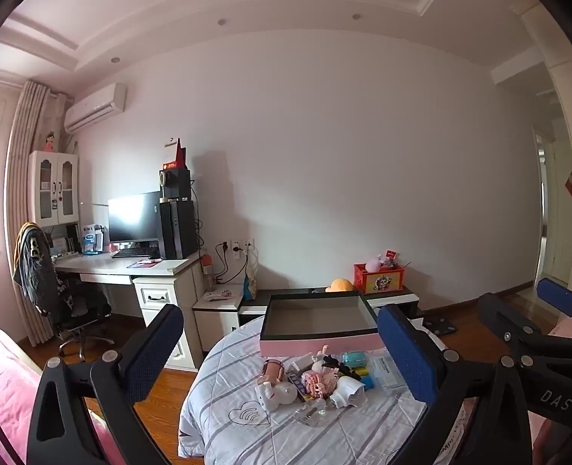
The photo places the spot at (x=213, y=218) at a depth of 168 cm.
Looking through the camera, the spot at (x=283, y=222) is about 168 cm away.
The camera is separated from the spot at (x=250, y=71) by 155 cm.
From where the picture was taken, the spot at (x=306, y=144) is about 162 cm away.
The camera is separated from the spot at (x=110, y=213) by 151 cm.
